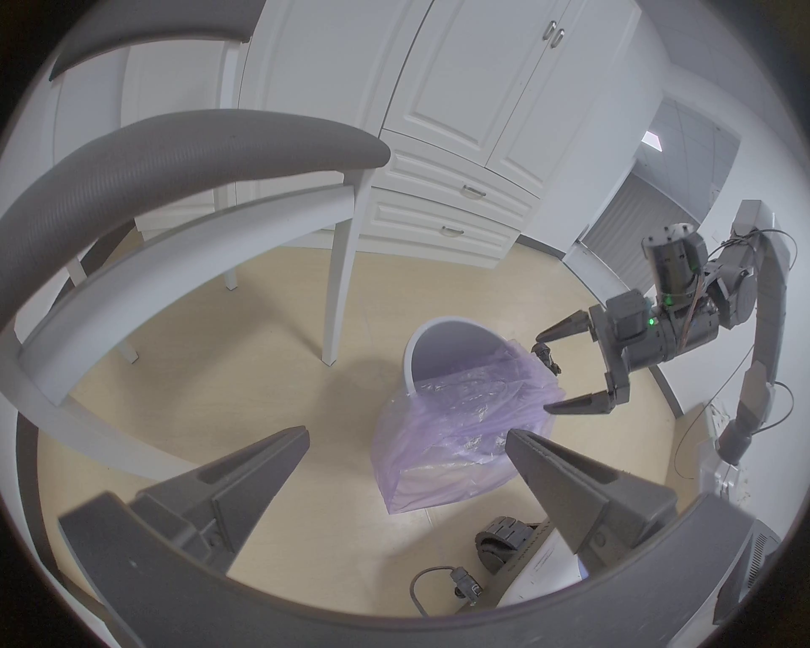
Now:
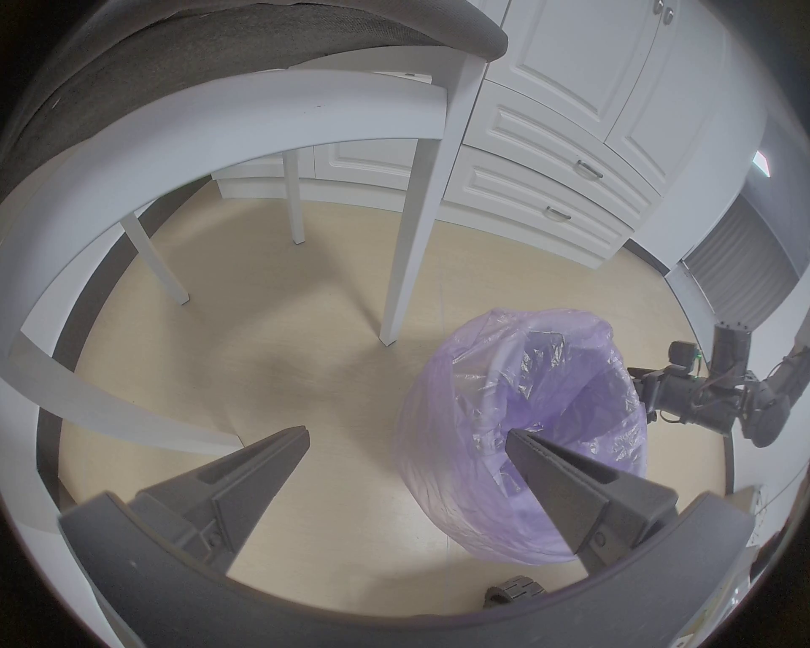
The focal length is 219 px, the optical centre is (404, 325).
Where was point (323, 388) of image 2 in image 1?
[285, 412]
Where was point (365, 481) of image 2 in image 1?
[341, 478]
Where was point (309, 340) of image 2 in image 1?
[262, 374]
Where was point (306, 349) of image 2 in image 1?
[261, 382]
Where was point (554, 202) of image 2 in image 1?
[448, 222]
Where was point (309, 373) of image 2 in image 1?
[269, 402]
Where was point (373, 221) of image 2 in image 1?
[295, 260]
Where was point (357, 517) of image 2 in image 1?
[345, 510]
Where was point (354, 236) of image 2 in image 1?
[281, 276]
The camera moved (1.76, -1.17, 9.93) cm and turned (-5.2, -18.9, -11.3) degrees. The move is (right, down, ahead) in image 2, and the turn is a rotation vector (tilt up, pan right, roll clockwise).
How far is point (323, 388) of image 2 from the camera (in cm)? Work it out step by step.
Same point in image 1: (285, 412)
Lens distortion: too large to triangulate
Depth ≈ 35.7 cm
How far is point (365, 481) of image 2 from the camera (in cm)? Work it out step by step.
Same point in image 1: (341, 478)
Lens distortion: too large to triangulate
Depth ≈ 29.3 cm
